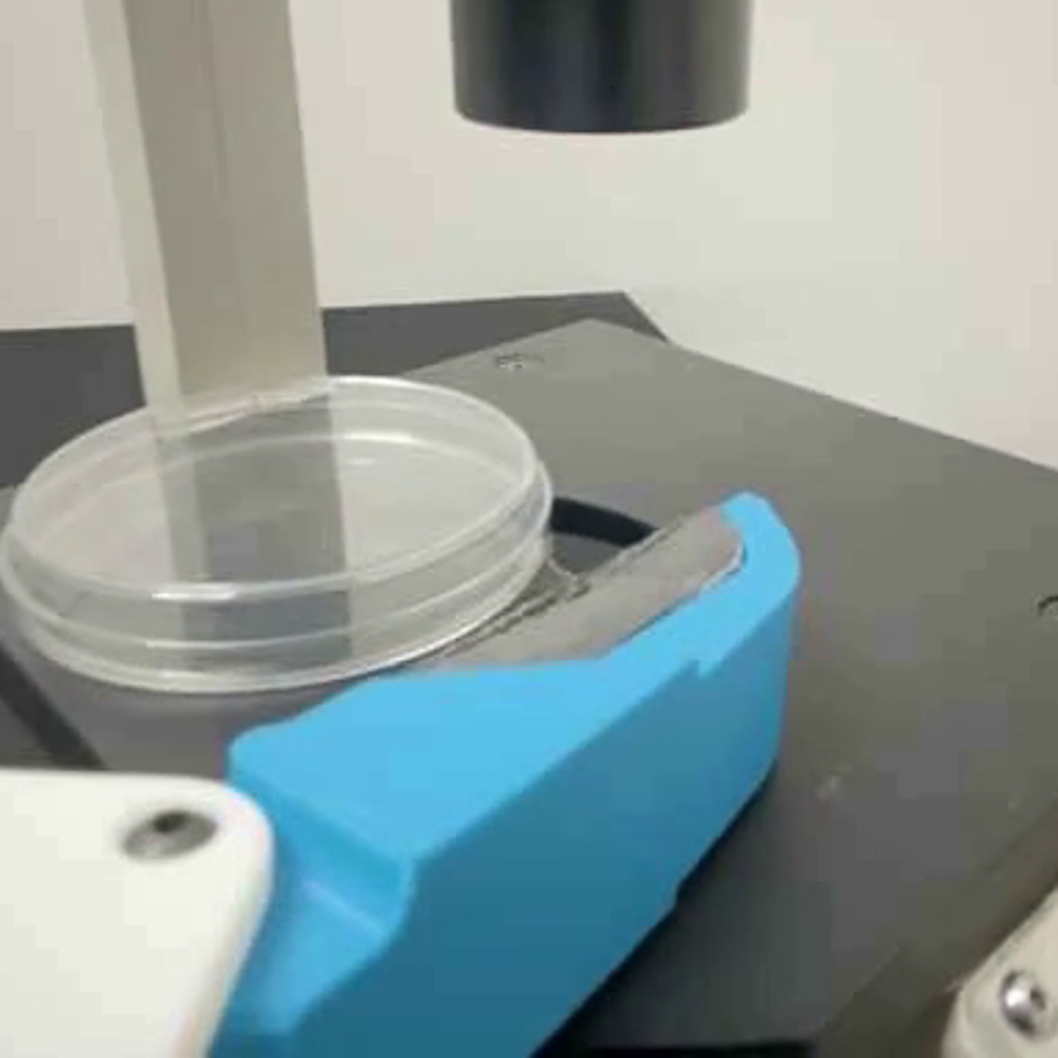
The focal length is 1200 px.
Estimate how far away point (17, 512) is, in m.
0.201
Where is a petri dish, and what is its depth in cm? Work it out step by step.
Pixel: (313, 540)
Edges: (7, 585), (551, 493)
Size in pixels = sqrt((551 - 7)^2 + (585 - 493)^2) = 552 px
Actual size: about 8.9 cm
Distance = focal length * actual size / size in pixels = 1200 * 8.9 / 552 = 19.3 cm
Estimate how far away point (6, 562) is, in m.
0.198
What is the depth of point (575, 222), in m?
1.025
